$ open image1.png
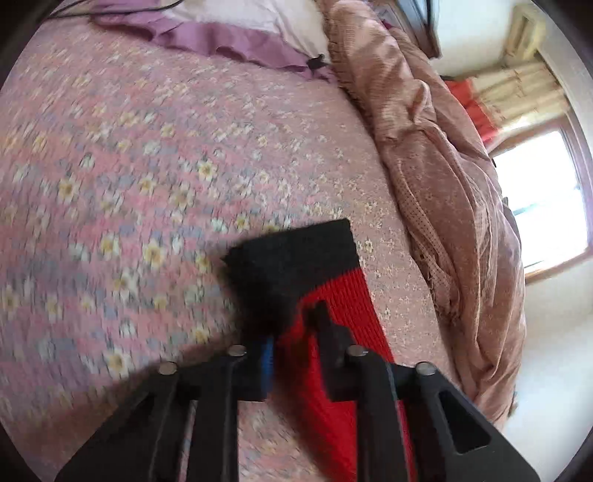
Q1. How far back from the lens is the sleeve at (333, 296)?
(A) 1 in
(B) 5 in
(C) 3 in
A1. (B) 5 in

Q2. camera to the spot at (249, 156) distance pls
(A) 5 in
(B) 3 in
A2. (A) 5 in

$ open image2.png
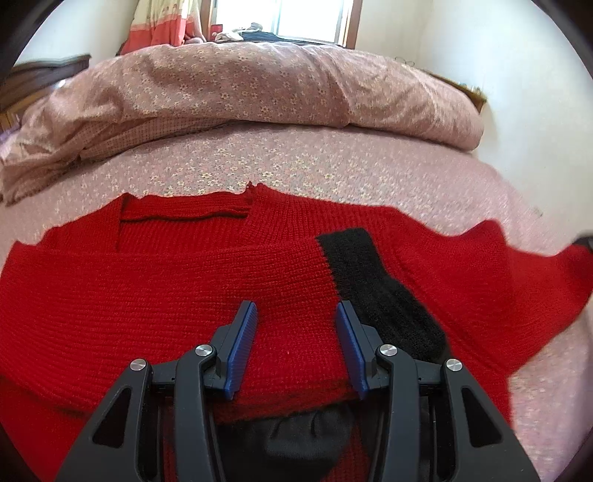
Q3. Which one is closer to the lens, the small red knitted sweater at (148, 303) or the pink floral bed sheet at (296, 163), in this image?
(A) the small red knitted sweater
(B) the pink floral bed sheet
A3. (A) the small red knitted sweater

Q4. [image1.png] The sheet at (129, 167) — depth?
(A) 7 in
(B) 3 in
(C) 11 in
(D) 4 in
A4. (B) 3 in

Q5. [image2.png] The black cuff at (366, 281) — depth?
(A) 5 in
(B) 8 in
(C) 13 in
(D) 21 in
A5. (A) 5 in

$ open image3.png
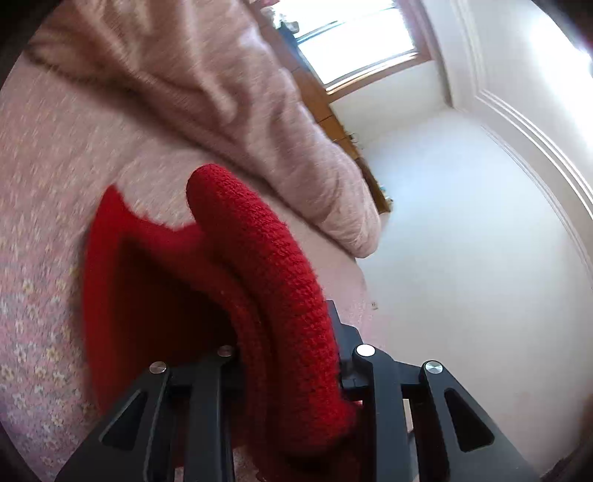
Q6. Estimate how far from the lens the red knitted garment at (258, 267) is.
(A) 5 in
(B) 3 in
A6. (B) 3 in

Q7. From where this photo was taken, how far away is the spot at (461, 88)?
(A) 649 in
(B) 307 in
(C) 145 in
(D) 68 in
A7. (D) 68 in

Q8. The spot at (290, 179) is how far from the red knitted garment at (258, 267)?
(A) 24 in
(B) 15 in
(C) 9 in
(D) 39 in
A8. (B) 15 in

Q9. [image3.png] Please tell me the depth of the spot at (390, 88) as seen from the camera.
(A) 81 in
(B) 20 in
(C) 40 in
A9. (A) 81 in

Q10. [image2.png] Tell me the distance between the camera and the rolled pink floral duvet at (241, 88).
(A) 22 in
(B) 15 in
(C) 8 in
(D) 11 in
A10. (D) 11 in

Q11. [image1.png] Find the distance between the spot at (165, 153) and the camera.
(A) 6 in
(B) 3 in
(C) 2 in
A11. (B) 3 in

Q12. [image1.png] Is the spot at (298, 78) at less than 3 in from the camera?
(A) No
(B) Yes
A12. (A) No

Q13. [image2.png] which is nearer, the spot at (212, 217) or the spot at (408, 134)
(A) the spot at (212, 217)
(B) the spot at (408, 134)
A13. (A) the spot at (212, 217)

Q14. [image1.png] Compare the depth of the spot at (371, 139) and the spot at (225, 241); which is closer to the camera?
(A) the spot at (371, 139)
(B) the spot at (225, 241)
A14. (B) the spot at (225, 241)

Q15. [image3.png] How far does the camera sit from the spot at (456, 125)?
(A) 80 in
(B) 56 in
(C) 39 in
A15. (A) 80 in

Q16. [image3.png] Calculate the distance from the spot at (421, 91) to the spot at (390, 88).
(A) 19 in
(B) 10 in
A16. (A) 19 in

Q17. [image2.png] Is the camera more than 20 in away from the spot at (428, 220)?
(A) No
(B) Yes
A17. (A) No

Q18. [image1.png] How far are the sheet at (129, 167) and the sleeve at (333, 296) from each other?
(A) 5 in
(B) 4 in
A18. (A) 5 in

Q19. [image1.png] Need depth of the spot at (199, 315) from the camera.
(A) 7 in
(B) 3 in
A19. (B) 3 in

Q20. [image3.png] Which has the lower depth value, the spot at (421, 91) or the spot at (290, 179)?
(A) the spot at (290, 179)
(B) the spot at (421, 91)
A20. (A) the spot at (290, 179)

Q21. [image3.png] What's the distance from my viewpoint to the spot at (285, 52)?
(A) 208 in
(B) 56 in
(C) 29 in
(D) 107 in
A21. (B) 56 in

